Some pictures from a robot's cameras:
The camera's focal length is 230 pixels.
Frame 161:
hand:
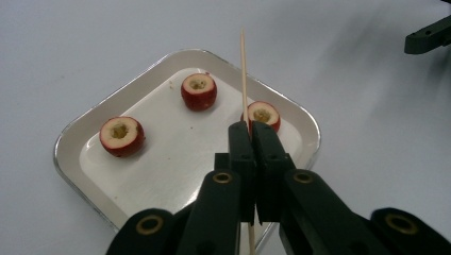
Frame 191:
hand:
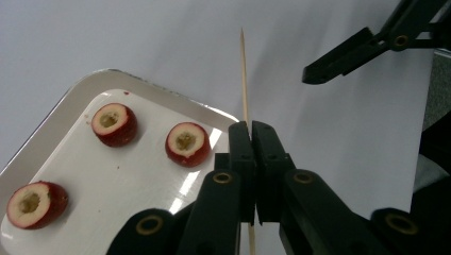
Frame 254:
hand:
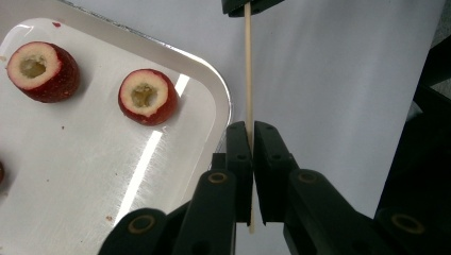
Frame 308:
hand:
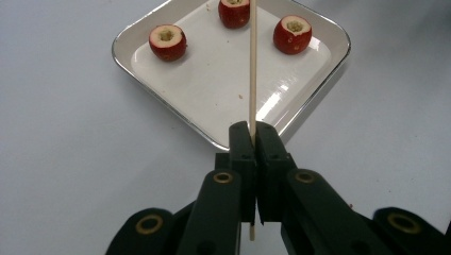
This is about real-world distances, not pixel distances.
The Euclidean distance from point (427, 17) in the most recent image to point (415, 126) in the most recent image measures 13 centimetres.
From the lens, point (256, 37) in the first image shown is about 26 centimetres away.
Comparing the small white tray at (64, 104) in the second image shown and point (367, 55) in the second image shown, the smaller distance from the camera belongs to point (367, 55) in the second image shown.
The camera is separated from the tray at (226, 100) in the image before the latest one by 13 centimetres.
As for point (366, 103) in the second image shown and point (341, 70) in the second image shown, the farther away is point (366, 103) in the second image shown.
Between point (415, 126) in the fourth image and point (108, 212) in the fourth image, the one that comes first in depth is point (108, 212) in the fourth image.
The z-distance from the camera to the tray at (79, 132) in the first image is 17 centimetres.
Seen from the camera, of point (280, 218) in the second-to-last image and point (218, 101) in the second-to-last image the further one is point (218, 101) in the second-to-last image.
